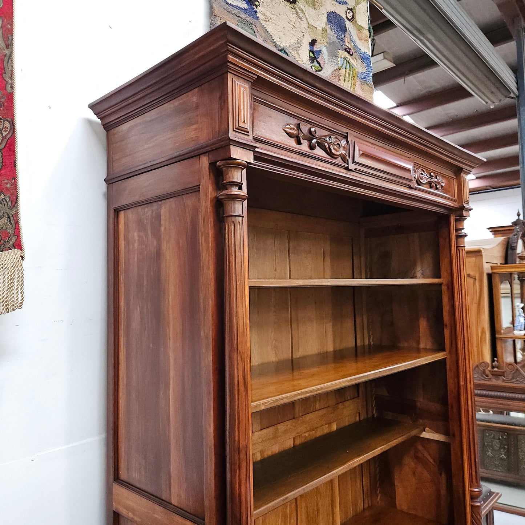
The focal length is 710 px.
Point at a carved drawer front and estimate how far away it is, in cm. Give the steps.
Location: (348, 152)
Endpoints: (254, 117), (455, 191)
Size in the image = √((455 - 254)² + (191 - 117)²) = 214 px
Actual size ≈ 79.5 cm
Distance from the camera = focal length × actual size / size in the image = 710 × 79.5 / 214 = 263.8 cm
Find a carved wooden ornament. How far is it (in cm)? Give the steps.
Location: (318, 140)
Endpoints: (284, 125), (347, 153)
Size in the image = √((347 - 284)² + (153 - 125)²) = 69 px
Actual size ≈ 24.4 cm
Distance from the camera = focal length × actual size / size in the image = 710 × 24.4 / 69 = 251.1 cm
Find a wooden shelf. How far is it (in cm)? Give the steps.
Location: (339, 282)
Endpoints: (247, 283), (441, 282)
Size in the image = √((441 - 247)² + (283 - 282)²) = 194 px
Actual size ≈ 69.0 cm
Distance from the camera = focal length × actual size / size in the image = 710 × 69.0 / 194 = 252.5 cm
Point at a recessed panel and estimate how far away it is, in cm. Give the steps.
Location: (160, 352)
Endpoints: (157, 203), (165, 500)
Size in the image = √((165 - 157)² + (500 - 203)²) = 297 px
Actual size ≈ 98.5 cm
Distance from the camera = focal length × actual size / size in the image = 710 × 98.5 / 297 = 235.5 cm
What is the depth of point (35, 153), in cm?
245.4
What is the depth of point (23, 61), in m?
2.443
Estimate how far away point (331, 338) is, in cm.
340.9
